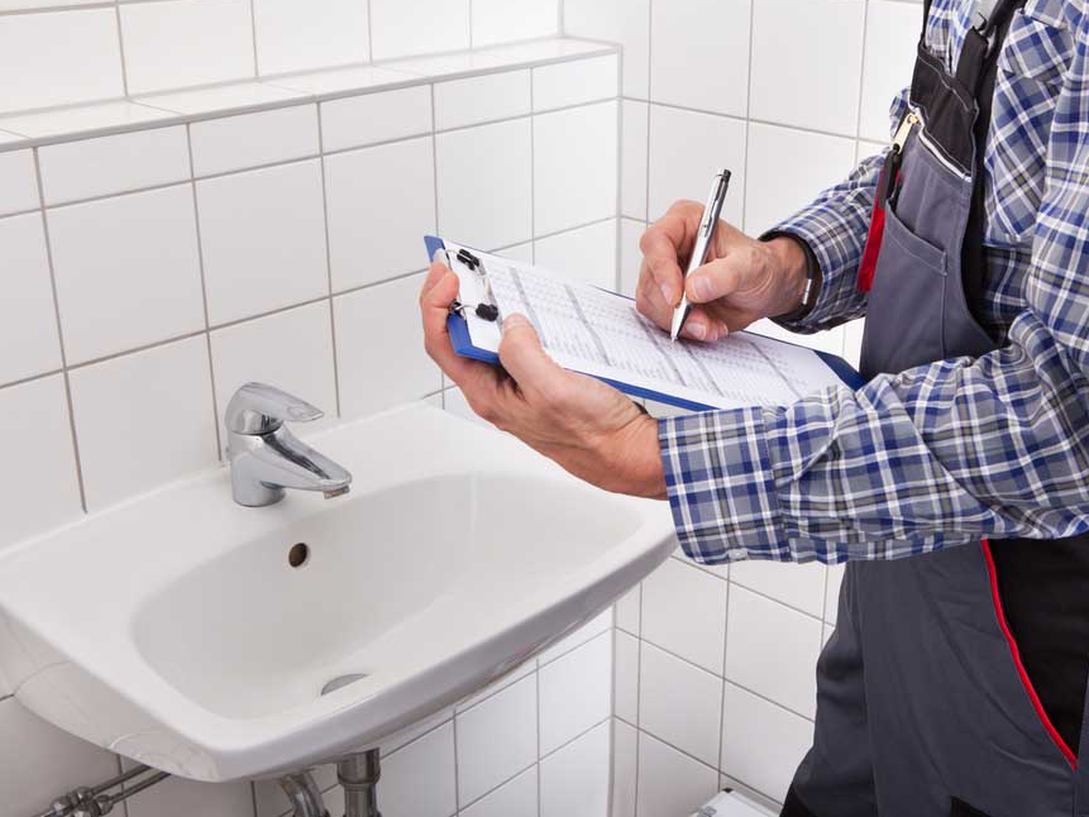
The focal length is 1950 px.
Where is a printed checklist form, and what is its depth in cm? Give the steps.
Position in the image: (627, 340)
Edges: (430, 257), (855, 386)
Apparent span = sqrt((855 - 430)^2 + (386 - 257)^2) = 444 px
Real span ≈ 29.7 cm
Distance = focal length * real span / apparent span = 1950 * 29.7 / 444 = 130.4 cm
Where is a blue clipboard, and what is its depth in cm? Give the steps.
Position in the image: (634, 391)
Edges: (448, 323), (858, 387)
Apparent span = sqrt((858 - 448)^2 + (387 - 323)^2) = 415 px
Real span ≈ 26.0 cm
Distance = focal length * real span / apparent span = 1950 * 26.0 / 415 = 122.2 cm
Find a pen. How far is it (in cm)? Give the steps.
Position in the image: (701, 244)
Edges: (672, 339), (725, 171)
Apparent span = sqrt((725 - 672)^2 + (339 - 171)^2) = 176 px
Real span ≈ 12.4 cm
Distance = focal length * real span / apparent span = 1950 * 12.4 / 176 = 137.4 cm
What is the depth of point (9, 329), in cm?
149.8
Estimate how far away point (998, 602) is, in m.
1.242
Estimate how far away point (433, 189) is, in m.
1.818
